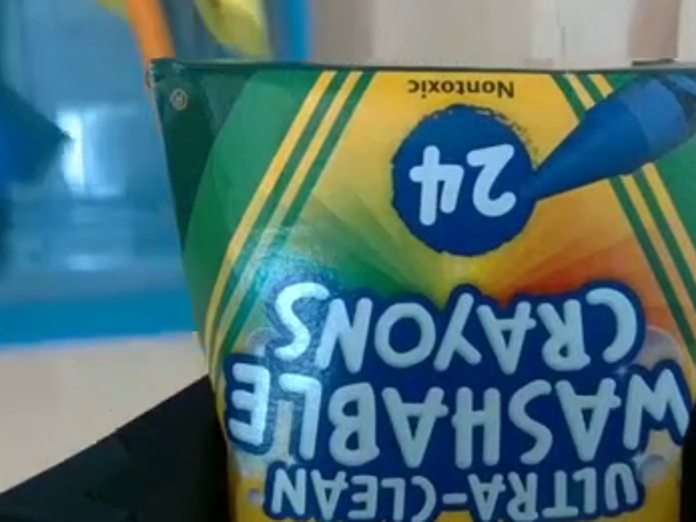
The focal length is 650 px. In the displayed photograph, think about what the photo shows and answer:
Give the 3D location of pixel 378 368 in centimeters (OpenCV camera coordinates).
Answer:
(0.3, 1.1, 6.9)

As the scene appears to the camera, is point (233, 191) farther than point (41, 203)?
No

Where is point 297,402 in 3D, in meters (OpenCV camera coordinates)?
(-0.005, 0.015, 0.071)

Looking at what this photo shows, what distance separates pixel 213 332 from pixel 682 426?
54 millimetres

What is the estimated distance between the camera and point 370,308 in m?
0.069

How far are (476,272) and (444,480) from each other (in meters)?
0.023

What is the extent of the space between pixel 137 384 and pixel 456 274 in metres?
0.140

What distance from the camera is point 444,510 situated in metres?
0.070

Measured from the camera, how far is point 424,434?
0.228 ft

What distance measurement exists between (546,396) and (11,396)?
0.536 feet

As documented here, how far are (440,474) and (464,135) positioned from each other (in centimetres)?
3.6

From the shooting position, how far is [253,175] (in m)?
0.070

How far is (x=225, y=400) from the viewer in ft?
0.240

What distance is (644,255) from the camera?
0.226 ft

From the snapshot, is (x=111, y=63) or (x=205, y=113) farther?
(x=111, y=63)

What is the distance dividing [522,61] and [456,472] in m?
0.139

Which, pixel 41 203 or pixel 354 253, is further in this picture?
pixel 41 203

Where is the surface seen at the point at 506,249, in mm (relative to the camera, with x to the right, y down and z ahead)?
(17, -1, 68)

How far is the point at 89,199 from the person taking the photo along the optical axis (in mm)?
175

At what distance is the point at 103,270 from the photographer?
0.572ft

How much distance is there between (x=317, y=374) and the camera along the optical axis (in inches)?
2.76
